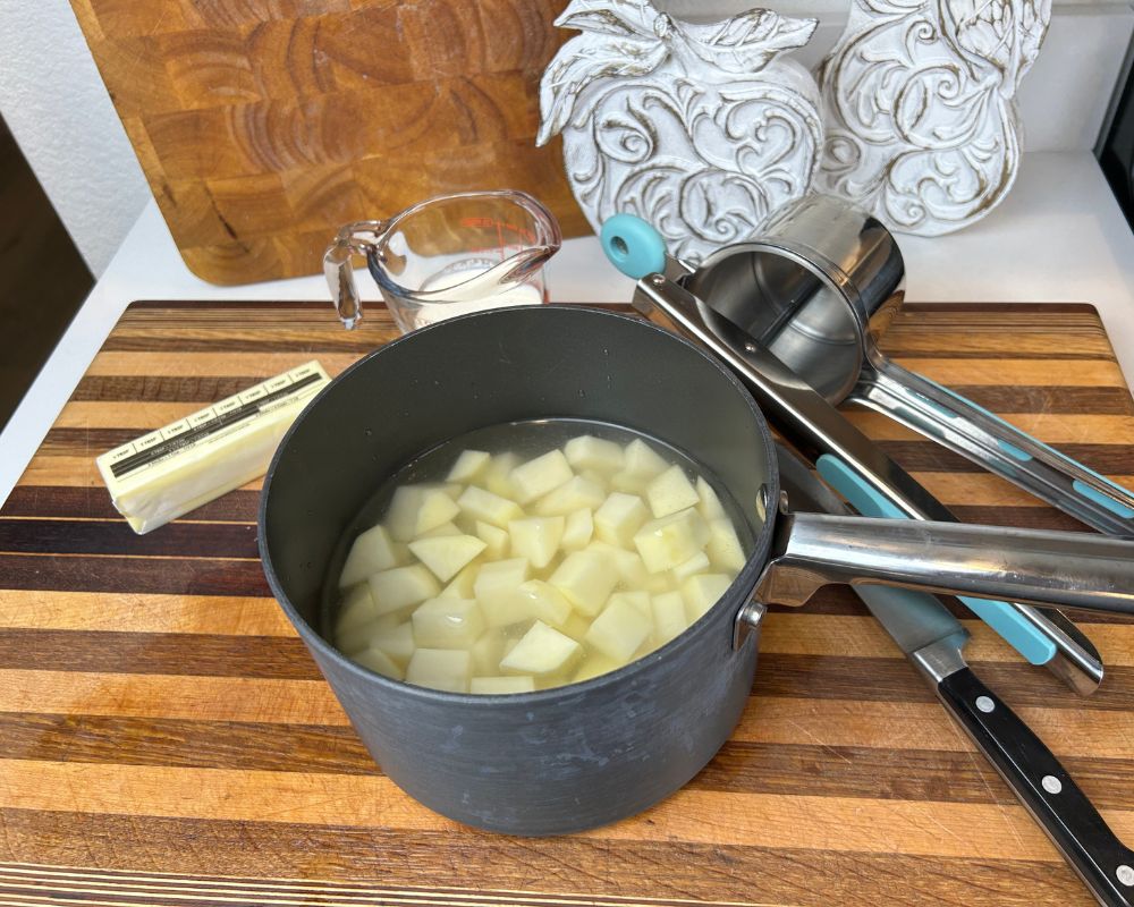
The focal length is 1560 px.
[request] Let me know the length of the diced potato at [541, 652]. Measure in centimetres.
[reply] Looks like 3.0cm.
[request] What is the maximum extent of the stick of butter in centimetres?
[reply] Around 10.9cm, longest side.
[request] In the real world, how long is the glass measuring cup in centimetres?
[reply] 11.4cm or so.
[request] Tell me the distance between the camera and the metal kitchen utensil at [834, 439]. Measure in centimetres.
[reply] Roughly 64.4cm from the viewpoint.
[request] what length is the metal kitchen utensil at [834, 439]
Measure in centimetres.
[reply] Estimated 28.1cm.
